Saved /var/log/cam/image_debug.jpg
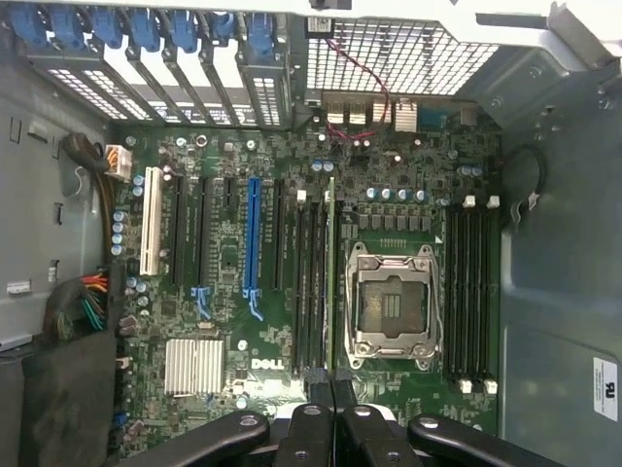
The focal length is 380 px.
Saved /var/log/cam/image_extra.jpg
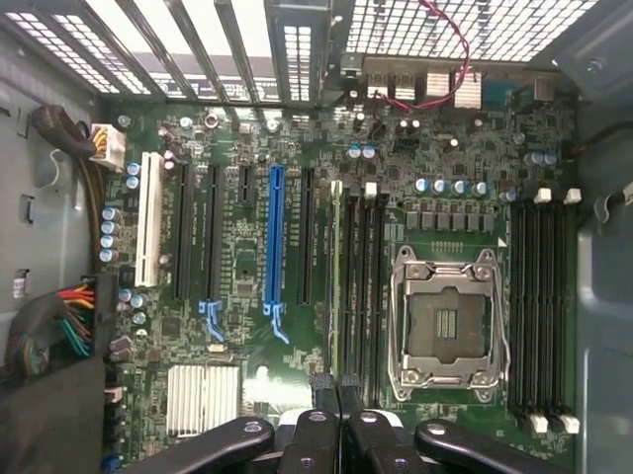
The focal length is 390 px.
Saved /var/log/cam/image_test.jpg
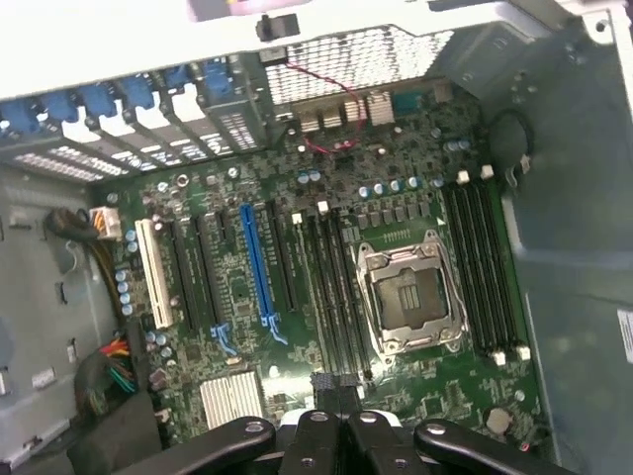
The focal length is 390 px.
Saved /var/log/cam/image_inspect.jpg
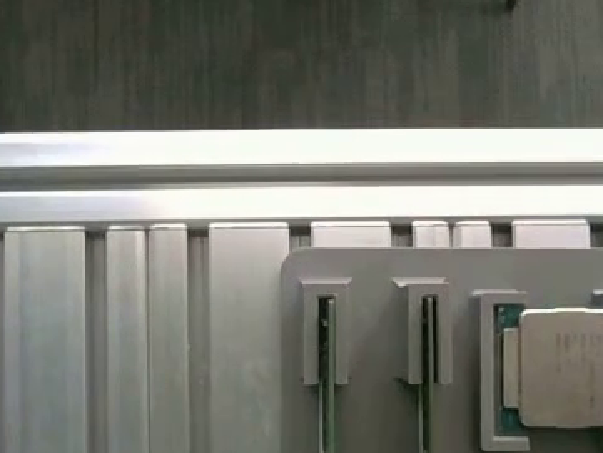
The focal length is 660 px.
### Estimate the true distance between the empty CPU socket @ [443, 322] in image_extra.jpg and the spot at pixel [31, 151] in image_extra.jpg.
26.1 cm.

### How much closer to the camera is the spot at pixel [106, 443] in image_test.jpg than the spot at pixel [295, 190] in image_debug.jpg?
9.1 cm.

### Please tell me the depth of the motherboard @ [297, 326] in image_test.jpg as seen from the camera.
31.9 cm.

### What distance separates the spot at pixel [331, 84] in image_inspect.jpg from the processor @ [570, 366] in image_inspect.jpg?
95.0 cm.

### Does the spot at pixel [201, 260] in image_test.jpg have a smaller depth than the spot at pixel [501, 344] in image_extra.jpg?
No.

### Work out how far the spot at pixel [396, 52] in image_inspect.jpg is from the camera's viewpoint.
114.6 cm.

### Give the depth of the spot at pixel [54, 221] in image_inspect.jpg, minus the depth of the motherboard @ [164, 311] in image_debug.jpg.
-5.1 cm.

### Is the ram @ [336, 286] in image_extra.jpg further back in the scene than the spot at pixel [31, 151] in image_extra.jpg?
Yes.

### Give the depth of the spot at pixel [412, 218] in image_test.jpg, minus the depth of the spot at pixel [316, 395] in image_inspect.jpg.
7.7 cm.

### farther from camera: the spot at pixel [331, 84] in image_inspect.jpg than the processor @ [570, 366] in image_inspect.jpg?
Yes.

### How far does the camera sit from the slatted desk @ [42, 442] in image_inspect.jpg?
24.9 cm.

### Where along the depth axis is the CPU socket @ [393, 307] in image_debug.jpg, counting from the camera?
31.4 cm.

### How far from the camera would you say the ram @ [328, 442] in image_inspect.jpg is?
22.0 cm.

